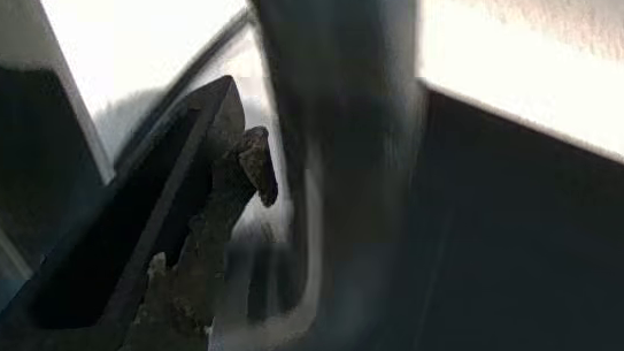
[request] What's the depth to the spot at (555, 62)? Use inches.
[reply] 11.0
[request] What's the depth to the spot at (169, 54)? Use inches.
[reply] 11.2
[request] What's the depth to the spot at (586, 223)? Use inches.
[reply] 9.6
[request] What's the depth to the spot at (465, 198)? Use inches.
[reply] 9.8
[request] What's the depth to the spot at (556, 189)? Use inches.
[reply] 9.9
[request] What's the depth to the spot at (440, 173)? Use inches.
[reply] 10.0
